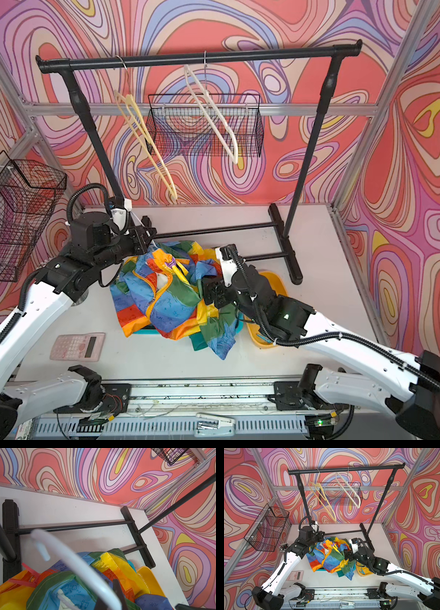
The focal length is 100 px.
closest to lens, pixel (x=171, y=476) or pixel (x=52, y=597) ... Pixel (x=52, y=597).
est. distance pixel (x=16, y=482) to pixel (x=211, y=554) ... 100.8 centimeters.
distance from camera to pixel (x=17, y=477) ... 41.7 centimeters.
